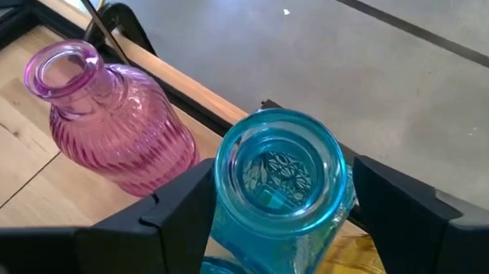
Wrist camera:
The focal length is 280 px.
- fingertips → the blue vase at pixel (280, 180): 0.006 m.
